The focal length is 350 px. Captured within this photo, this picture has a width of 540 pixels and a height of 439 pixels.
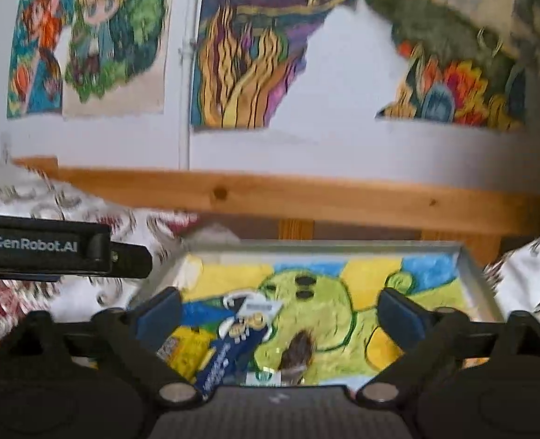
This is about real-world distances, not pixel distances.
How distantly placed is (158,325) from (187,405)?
0.201 ft

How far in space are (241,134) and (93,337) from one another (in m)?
0.47

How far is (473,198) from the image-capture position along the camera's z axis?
1.275 ft

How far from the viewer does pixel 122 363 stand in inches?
2.53

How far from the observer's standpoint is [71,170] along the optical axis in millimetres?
542

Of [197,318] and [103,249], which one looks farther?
[197,318]

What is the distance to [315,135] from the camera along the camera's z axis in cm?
49.3

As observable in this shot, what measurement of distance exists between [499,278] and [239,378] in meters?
0.29

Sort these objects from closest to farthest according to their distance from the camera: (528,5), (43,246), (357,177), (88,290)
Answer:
(43,246)
(528,5)
(88,290)
(357,177)

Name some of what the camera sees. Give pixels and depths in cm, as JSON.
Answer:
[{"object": "wooden rail", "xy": [323, 194], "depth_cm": 43.9}, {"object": "tray", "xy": [474, 280], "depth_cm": 31.9}]

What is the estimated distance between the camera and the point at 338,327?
32.1 centimetres

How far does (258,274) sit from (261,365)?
141 millimetres

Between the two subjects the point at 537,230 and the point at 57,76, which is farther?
the point at 57,76

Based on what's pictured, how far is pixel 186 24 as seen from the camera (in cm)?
49.7

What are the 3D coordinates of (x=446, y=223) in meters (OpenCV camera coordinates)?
(0.227, 0.006, 0.402)

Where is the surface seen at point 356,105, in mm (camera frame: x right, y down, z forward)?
(124, -164, 468)

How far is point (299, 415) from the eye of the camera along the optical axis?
0.05 m

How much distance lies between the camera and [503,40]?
0.38 meters
